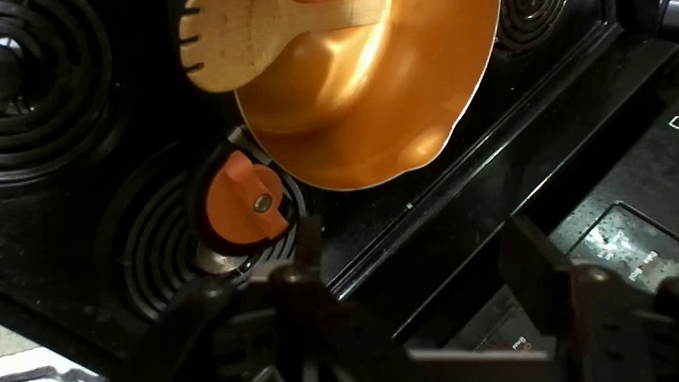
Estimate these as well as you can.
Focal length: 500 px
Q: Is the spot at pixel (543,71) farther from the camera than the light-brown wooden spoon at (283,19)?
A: Yes.
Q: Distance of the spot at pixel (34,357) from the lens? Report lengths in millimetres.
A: 457 millimetres.
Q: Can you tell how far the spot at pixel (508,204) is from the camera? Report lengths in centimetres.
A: 61.7 centimetres.
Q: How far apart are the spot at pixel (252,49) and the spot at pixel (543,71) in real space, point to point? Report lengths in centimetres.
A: 51.7 centimetres.
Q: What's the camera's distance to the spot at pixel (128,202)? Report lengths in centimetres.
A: 40.3 centimetres.
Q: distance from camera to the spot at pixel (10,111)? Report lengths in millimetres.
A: 324 millimetres.
